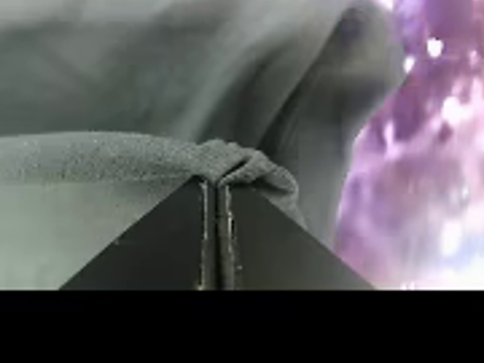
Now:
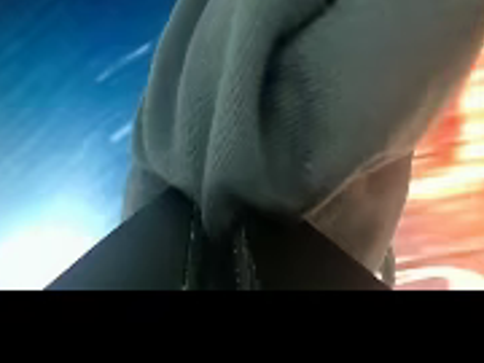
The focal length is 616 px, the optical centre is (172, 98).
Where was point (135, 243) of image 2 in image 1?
on the gripper
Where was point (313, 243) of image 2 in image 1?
on the gripper
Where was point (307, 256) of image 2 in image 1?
on the gripper
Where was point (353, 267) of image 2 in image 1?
on the gripper
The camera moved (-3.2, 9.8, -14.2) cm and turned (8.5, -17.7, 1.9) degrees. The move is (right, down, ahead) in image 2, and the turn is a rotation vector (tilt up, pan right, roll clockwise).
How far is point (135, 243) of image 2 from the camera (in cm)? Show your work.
In image 1: it moves with the camera, so can't triangulate
Depth ≈ 11.9 cm
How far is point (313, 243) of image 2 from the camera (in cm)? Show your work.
In image 1: it moves with the camera, so can't triangulate
Depth ≈ 12.2 cm
